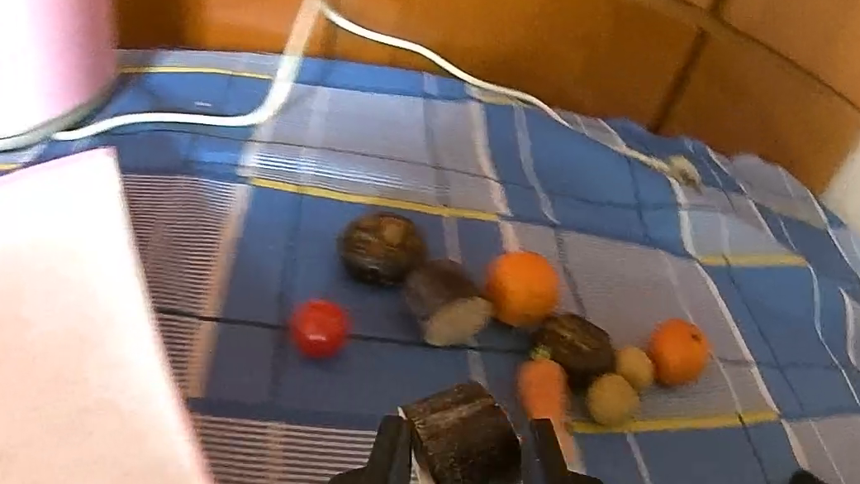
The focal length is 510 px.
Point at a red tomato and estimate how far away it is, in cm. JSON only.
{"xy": [320, 328], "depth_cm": 21.3}
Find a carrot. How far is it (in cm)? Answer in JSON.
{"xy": [544, 388], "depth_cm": 23.2}
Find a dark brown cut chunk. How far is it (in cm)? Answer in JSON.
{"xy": [468, 454], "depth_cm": 12.1}
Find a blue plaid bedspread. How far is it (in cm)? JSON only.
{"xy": [716, 251], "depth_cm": 40.1}
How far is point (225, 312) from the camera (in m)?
0.223
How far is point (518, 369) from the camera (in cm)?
25.8
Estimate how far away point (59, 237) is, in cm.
21.2
